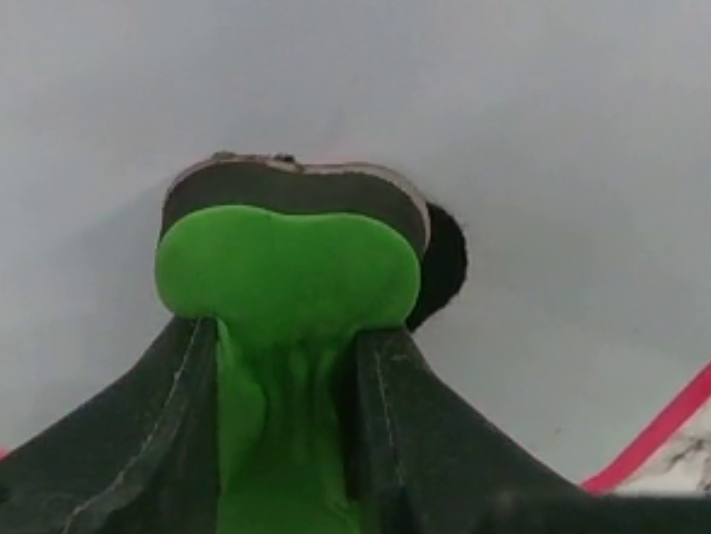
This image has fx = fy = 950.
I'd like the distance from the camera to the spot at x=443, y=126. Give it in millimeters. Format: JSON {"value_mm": 124}
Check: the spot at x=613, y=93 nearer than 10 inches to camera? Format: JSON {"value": true}
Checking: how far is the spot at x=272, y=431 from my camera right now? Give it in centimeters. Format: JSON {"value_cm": 13.3}
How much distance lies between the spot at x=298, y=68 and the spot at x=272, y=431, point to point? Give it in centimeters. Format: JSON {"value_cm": 5.1}
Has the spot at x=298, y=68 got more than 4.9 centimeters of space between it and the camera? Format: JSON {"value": true}
